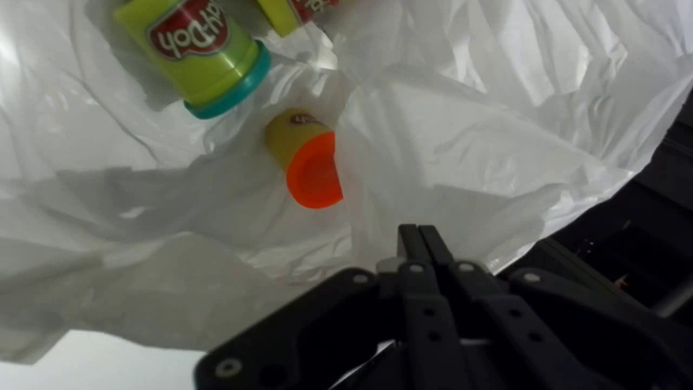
The camera is separated from the orange-lidded cup seen at (311, 168) by 23.3 centimeters.
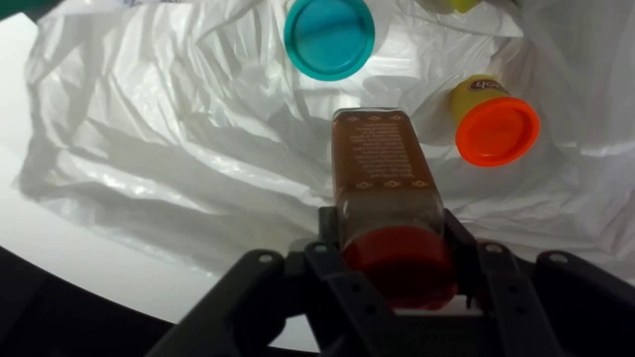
The camera is separated from the orange-lidded yellow tub seen at (491, 124) by 23.8 centimeters.
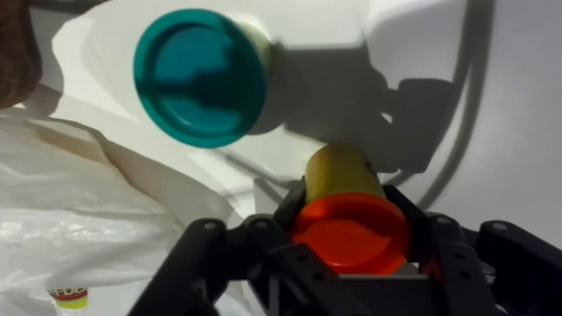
The camera is separated from the spot at (241, 125) by 12.9 centimeters.
